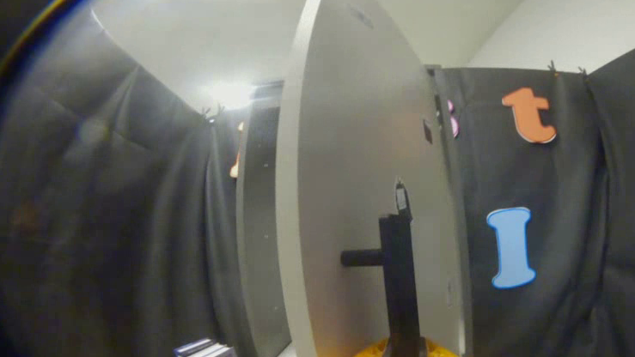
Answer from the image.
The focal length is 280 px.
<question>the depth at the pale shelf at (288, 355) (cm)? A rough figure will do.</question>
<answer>44 cm</answer>
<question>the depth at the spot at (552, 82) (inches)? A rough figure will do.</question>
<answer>30 in</answer>
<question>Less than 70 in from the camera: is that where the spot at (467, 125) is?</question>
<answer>yes</answer>
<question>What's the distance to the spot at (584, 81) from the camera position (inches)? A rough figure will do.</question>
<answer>28 in</answer>
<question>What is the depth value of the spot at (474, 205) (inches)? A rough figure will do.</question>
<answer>31 in</answer>
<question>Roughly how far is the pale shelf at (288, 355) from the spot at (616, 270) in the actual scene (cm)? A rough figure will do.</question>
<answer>102 cm</answer>
